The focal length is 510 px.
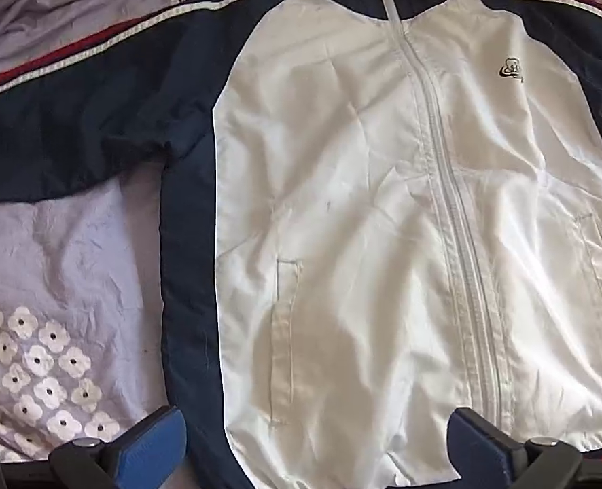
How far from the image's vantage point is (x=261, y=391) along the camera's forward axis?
32.0cm

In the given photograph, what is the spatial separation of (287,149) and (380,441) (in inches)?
9.48

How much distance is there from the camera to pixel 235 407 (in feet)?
1.040

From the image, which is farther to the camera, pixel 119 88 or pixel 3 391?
pixel 119 88

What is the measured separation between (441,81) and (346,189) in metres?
0.152

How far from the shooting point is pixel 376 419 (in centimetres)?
29.4

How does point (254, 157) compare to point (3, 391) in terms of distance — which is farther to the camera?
point (254, 157)

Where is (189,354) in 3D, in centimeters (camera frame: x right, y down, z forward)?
(-7.6, 7.4, 33.5)

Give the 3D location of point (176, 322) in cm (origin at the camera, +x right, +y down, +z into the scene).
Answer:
(-8.7, 5.3, 34.7)

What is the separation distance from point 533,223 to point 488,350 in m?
0.118

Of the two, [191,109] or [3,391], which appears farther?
[191,109]

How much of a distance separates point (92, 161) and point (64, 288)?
119 millimetres

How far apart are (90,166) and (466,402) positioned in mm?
347

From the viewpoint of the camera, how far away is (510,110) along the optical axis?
0.426 metres

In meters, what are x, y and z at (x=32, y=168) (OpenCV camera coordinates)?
(-0.239, -0.072, 0.408)

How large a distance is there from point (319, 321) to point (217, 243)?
0.329 ft

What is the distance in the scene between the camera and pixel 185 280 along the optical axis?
0.363 metres

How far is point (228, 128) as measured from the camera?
0.435m

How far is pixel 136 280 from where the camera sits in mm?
365

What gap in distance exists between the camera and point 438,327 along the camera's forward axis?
326 mm

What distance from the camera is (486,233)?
35.1cm
